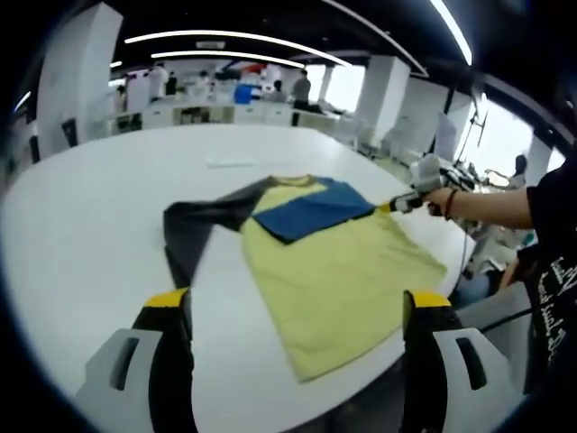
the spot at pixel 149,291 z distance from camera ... 0.189 m
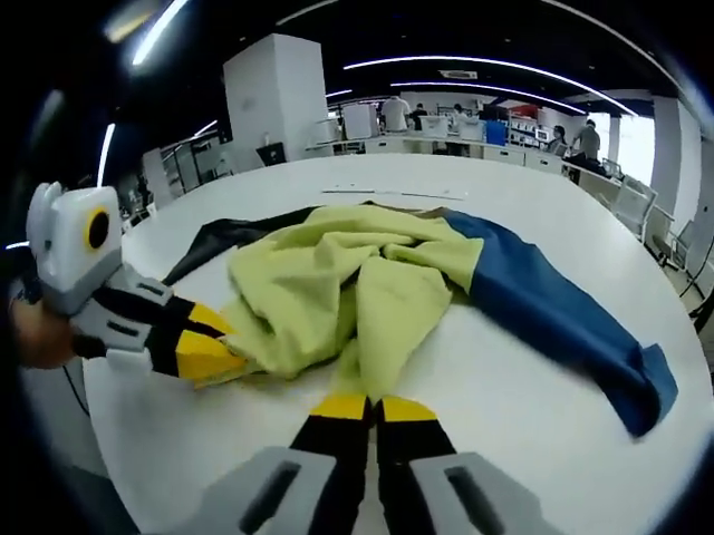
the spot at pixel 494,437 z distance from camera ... 0.095 m
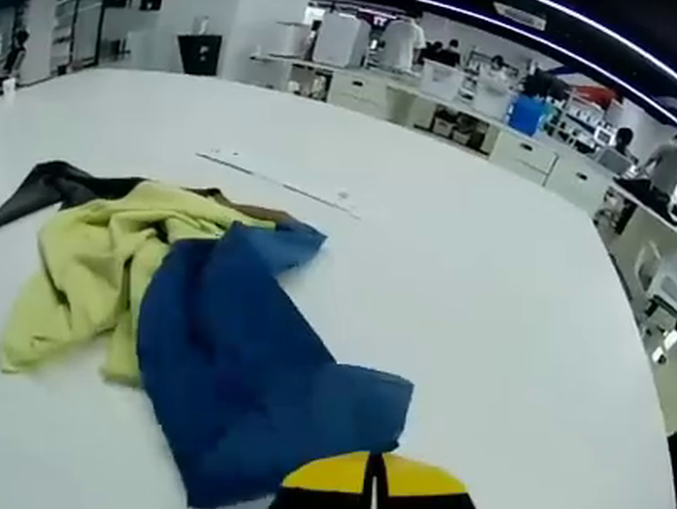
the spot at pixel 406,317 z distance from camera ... 0.311 m
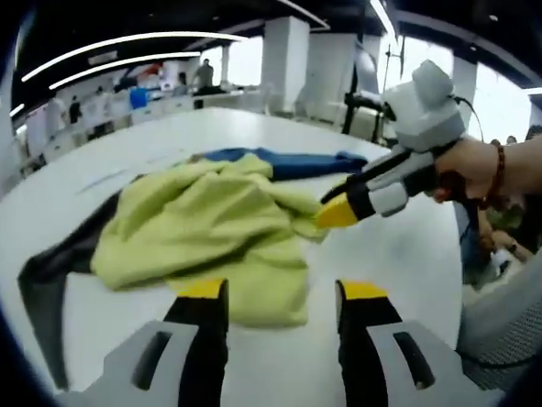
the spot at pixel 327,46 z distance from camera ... 3.480 m
